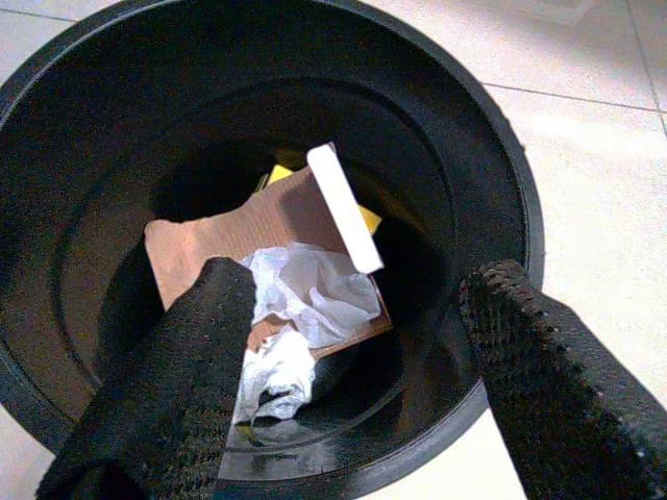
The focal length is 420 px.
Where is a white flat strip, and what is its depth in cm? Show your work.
Position in the image: (345, 207)
Edges: (317, 147), (371, 272)
Size in the image = √((371 - 317)² + (272 - 147)²) = 136 px
Real size ≈ 8.9 cm
Distance from the camera = focal length · real size / size in the image = 420 · 8.9 / 136 = 27.5 cm
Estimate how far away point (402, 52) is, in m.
0.212
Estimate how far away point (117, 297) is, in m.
0.288
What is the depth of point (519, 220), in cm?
17.6
